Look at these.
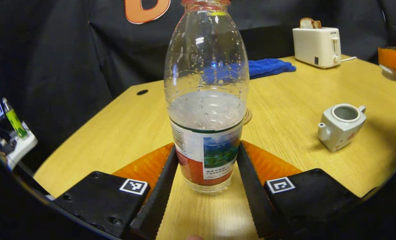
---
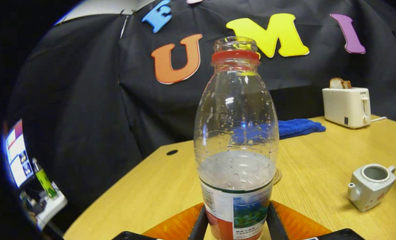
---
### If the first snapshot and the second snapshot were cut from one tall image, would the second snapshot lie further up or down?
up

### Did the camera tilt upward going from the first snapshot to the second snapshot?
yes

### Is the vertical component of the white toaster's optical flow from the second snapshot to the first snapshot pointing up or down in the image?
up

